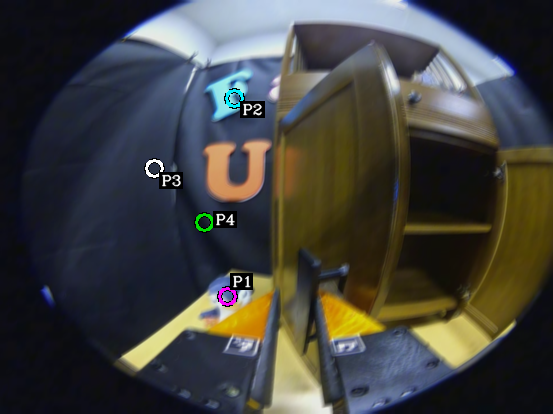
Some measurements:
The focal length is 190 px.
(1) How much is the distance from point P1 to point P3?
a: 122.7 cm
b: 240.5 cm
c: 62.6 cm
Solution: c: 62.6 cm
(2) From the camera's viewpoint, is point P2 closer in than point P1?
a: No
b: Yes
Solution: a: No
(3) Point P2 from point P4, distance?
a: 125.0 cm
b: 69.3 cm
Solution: b: 69.3 cm
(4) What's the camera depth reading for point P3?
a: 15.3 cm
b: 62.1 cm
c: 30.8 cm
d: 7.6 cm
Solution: b: 62.1 cm
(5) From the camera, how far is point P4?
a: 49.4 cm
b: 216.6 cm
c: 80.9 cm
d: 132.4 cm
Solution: c: 80.9 cm
